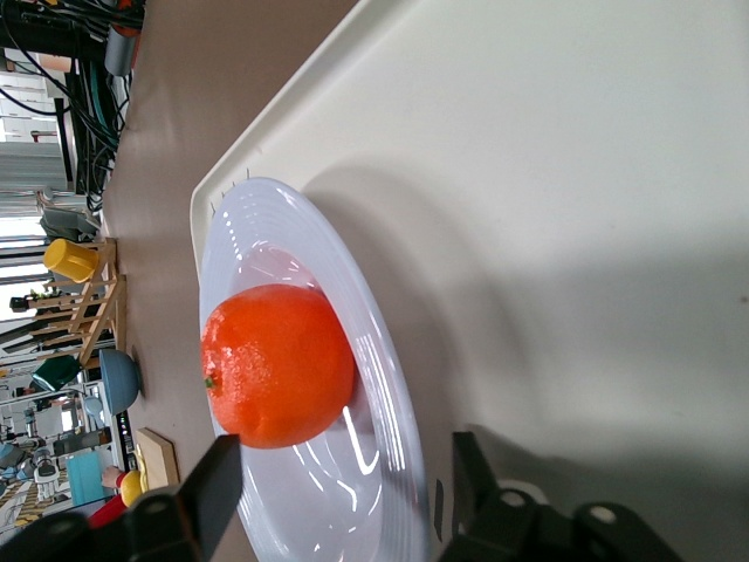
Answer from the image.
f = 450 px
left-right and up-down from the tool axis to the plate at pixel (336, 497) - Left by 1.0 centimeters, down by 6.2 centimeters
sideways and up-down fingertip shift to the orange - Left by 2.8 centimeters, up by 3.1 centimeters
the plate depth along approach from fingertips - 6.9 centimeters
